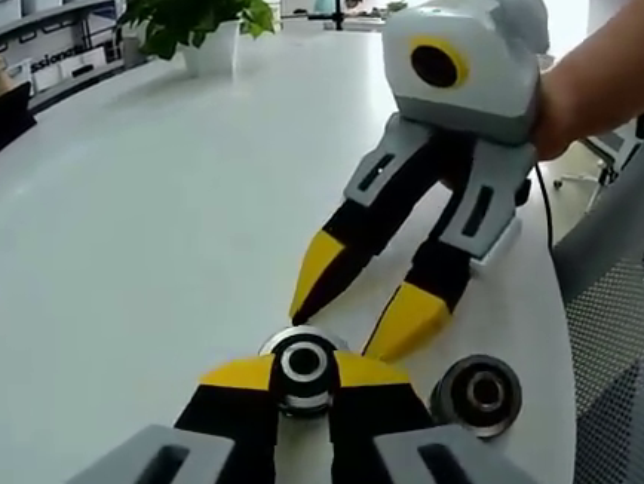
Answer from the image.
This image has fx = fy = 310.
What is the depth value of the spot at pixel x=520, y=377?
about 132mm
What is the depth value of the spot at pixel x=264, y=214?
about 236mm
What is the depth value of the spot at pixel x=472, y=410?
about 107mm
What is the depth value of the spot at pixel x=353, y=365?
about 100mm
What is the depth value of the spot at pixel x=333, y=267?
about 157mm
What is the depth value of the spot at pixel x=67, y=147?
about 368mm
